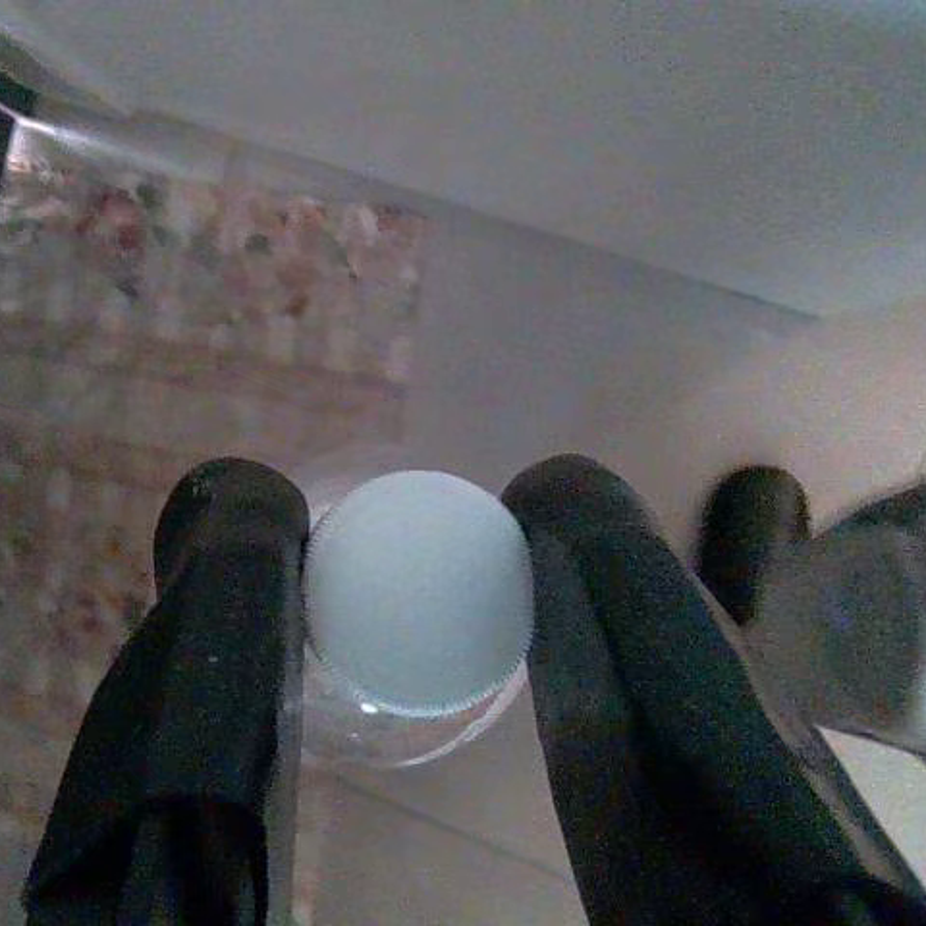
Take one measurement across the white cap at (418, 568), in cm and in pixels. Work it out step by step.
True size: about 2.8 cm
Edge pixels: (418, 471), (418, 716)
Size in pixels = 716 - 471 = 245 px
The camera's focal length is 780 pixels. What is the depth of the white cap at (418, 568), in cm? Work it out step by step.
Depth = focal length * true size / size in pixels = 780 * 2.8 / 245 = 8.9 cm
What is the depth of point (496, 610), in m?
0.088
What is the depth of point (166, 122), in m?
0.664
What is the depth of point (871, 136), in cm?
26.9
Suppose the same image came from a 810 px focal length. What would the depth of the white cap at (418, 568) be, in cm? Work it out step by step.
Depth = focal length * true size / size in pixels = 810 * 2.8 / 245 = 9.3 cm
